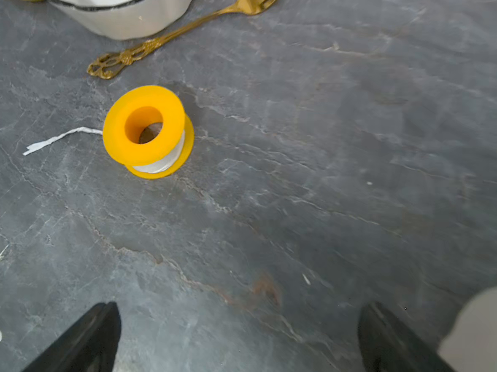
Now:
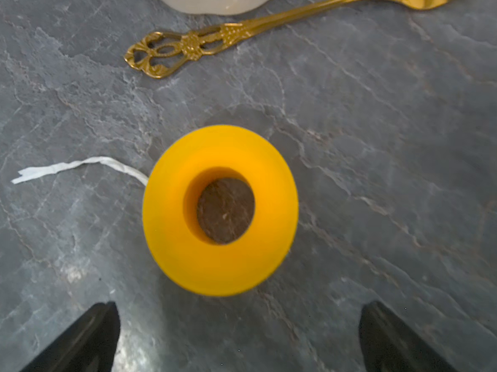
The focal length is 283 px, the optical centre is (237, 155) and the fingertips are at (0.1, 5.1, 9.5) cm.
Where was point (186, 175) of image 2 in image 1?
[124, 114]
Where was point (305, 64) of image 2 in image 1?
[194, 54]
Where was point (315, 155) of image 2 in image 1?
[204, 100]
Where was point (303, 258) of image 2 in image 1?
[202, 155]
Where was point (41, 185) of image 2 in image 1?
[42, 152]
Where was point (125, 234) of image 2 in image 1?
[97, 167]
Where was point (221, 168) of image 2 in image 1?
[144, 108]
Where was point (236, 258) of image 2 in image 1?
[157, 145]
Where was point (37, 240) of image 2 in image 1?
[43, 183]
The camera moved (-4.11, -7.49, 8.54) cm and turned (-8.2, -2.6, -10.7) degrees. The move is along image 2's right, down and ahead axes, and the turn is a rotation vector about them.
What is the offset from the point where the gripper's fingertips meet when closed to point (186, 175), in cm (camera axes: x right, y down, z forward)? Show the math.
In image 1: (124, 114)
Lens distortion: small
Without the rotation = (124, 114) rotated by (8.2, 2.6, 10.7) degrees = (148, 53)
Disparity in y = 53 - 175 = -122 px
Pixels from centre = 53 - 155 = -102 px
Depth = (focal length * move down - pixels from centre * move ahead) / disparity = (283 * (-7.49) - (-102) * 8.54) / (-122) = (-2119.67 - (-871.08)) / (-122) = -1248.59 / (-122) = 10.2 cm
Right of the camera = (x - centre x) * depth / focal length = (186 - 237) * 10.2 / 283 = -1.8 cm
Down from the camera = (y - centre y) * depth / focal length = (175 - 155) * 10.2 / 283 = 0.7 cm
Offset = (right, down, depth) - fingertips = (-1.8, 0.7, 10.2) - (0.1, 5.1, 9.5) = (-1.9, -4.4, 0.7) cm
Between the fingers? no
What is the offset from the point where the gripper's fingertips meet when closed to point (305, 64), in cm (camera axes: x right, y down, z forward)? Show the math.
In image 1: (194, 54)
Lens distortion: small
Without the rotation = (194, 54) rotated by (8.2, 2.6, 10.7) degrees = (229, 1)
Disparity in x = 229 - 305 = -76 px
Pixels from centre = 229 - 237 = -8 px
Depth = (focal length * move right - pixels from centre * move ahead) / disparity = (283 * (-4.11) - (-8) * 8.54) / (-76) = (-1163.13 - (-68.32)) / (-76) = -1094.81 / (-76) = 14.4 cm
Right of the camera ~ 3.4 cm
Down from the camera ~ -4.3 cm
Offset = (right, down, depth) - fingertips = (3.4, -4.3, 14.4) - (0.1, 5.1, 9.5) = (3.3, -9.4, 4.9) cm
Between the fingers? no
